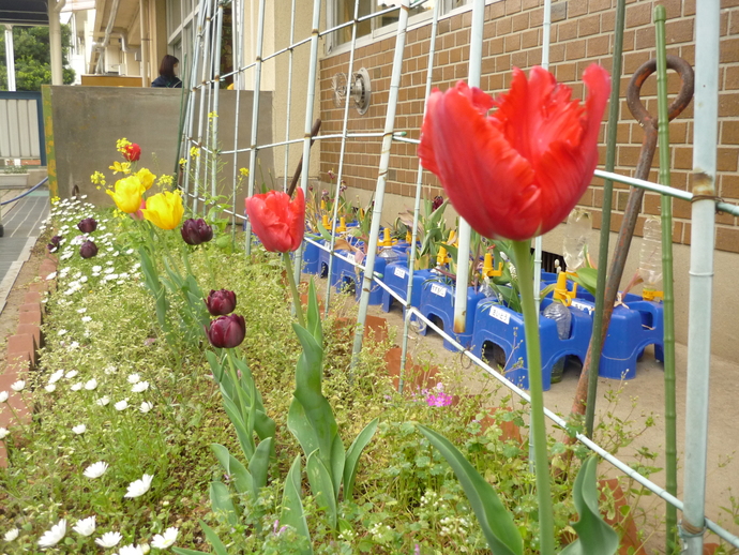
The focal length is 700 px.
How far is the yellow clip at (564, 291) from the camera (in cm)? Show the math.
Endpoints: (568, 272), (561, 302)
Physical span ≈ 11.7 cm
Span in the image = √((568 - 561)² + (302 - 272)²) = 31 px
Depth = focal length × physical span / span in the image = 700 × 11.7 / 31 = 264.2 cm
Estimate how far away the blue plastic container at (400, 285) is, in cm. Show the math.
Endpoints: (384, 273), (432, 274)
Physical span ≈ 23.1 cm
Span in the image = √((432 - 384)² + (274 - 273)²) = 48 px
Depth = focal length × physical span / span in the image = 700 × 23.1 / 48 = 336.9 cm
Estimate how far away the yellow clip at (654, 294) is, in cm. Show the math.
Endpoints: (642, 294), (663, 296)
Physical span ≈ 8.3 cm
Span in the image = √((663 - 642)² + (296 - 294)²) = 21 px
Depth = focal length × physical span / span in the image = 700 × 8.3 / 21 = 276.7 cm
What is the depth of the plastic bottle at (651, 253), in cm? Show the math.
Endpoints: (650, 216), (649, 289)
Physical span ≈ 28.4 cm
Span in the image = √((650 - 649)² + (289 - 216)²) = 73 px
Depth = focal length × physical span / span in the image = 700 × 28.4 / 73 = 272.3 cm
